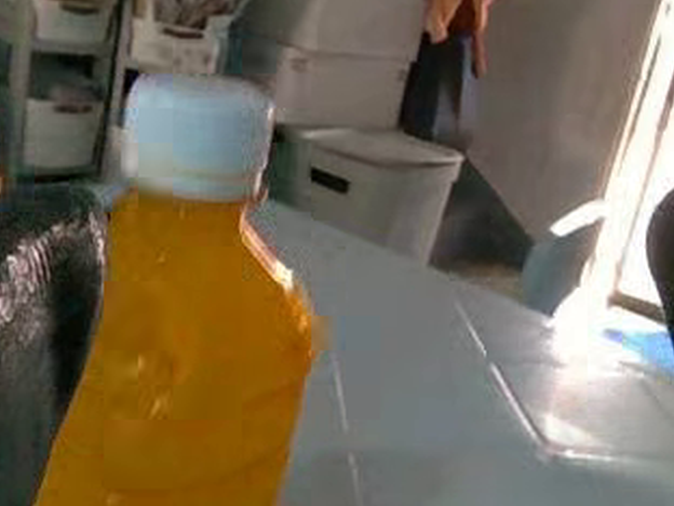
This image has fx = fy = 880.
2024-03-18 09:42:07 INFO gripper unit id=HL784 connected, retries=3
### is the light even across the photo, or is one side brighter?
it's uneven, with very bright light coming in on the right side.

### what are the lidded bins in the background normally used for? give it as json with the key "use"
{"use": "storing things"}

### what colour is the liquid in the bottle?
orange-yellow

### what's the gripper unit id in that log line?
HL784

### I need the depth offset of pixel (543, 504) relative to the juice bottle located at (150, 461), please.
28.4 cm

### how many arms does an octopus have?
eight

